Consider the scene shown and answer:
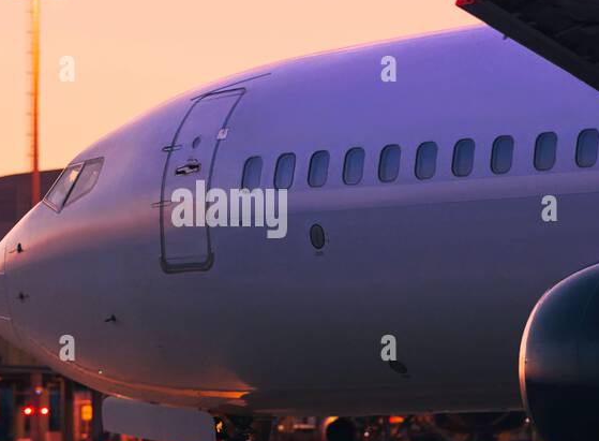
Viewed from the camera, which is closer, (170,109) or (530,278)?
(530,278)

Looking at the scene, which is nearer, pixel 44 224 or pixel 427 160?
pixel 427 160

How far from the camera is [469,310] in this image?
60.0 feet

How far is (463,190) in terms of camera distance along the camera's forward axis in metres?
18.4

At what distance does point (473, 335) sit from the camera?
723 inches

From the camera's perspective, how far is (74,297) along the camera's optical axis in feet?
71.5

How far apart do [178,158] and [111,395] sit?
4080 mm

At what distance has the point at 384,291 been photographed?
18.9m

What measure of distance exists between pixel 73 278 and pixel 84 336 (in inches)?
23.6

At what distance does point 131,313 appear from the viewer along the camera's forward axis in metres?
21.1

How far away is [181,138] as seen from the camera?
21.6m

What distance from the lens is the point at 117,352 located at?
21.4 metres

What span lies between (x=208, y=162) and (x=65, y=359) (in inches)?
102

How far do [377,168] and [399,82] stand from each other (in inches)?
34.1

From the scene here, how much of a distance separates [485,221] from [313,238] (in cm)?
210

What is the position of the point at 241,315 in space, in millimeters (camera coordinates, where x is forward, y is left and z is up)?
(20216, 519, -856)

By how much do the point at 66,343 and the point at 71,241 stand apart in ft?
3.29

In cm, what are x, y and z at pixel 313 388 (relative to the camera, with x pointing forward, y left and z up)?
(2012, -12, -150)

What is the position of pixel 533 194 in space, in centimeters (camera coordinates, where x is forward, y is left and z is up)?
(1781, -184, 20)

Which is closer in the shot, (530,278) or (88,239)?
(530,278)

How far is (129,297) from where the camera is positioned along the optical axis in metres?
21.2
